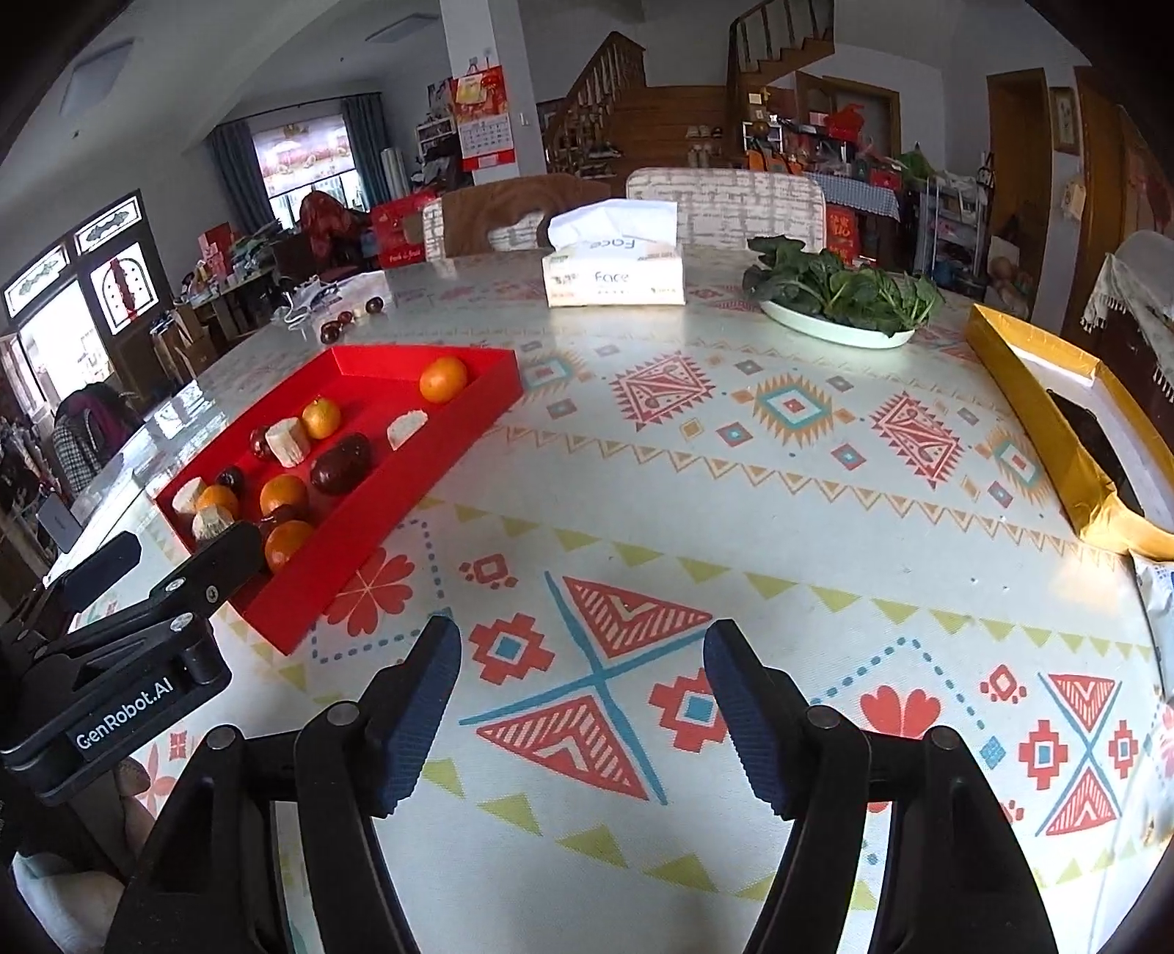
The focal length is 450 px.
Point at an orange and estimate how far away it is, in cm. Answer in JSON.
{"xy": [446, 376], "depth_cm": 29.9}
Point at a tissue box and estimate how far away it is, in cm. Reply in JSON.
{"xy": [609, 269], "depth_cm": 39.4}
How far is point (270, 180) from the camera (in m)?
3.53
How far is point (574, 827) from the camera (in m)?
0.12
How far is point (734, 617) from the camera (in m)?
0.17
